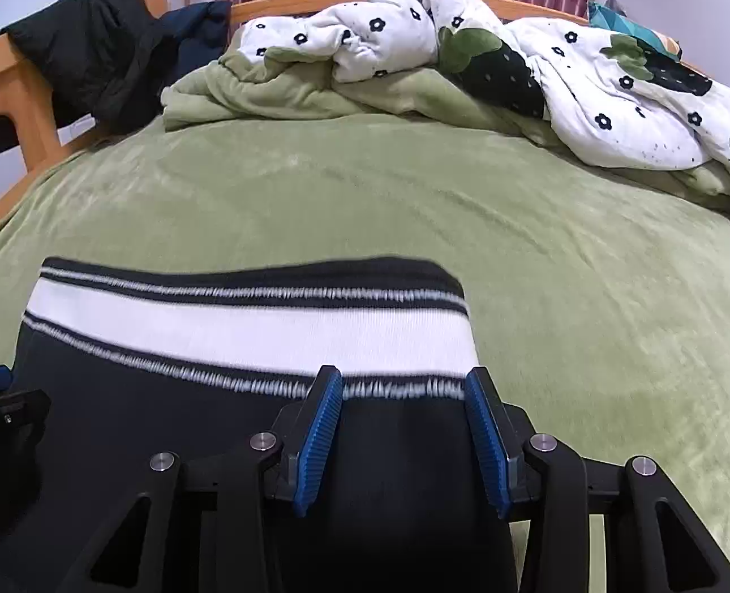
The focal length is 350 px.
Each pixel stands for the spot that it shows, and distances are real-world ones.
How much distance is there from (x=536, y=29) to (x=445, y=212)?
0.474 m

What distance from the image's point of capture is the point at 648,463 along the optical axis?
0.185 ft

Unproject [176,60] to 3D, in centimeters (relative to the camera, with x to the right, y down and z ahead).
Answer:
(-50.4, -58.6, 64.3)

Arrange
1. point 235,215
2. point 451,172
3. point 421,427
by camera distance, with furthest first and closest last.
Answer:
point 451,172 → point 235,215 → point 421,427

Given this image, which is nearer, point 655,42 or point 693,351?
point 693,351

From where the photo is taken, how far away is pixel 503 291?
0.775 feet

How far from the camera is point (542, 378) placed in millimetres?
185

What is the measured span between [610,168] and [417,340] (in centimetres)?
48.7

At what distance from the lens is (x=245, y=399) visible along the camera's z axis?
129 mm

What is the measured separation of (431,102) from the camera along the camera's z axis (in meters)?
0.478

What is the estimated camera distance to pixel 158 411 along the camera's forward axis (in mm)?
129

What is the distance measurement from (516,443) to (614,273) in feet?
0.840

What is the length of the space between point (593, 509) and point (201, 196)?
41.7cm

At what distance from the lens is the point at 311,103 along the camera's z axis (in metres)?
0.521

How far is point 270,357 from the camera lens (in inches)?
5.33

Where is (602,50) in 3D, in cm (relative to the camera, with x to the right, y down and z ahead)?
(39.1, -42.5, 37.9)

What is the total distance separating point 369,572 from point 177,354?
12.1 centimetres

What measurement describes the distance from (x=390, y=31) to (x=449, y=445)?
54.7 centimetres

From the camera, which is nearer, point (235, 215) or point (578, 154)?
point (235, 215)

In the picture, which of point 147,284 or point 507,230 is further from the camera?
point 507,230

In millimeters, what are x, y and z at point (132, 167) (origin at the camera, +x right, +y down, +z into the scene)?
(-402, -211, 468)

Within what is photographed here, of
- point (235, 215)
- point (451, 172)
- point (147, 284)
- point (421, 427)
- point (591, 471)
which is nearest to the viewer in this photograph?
point (591, 471)

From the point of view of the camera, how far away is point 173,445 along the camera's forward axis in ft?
0.391
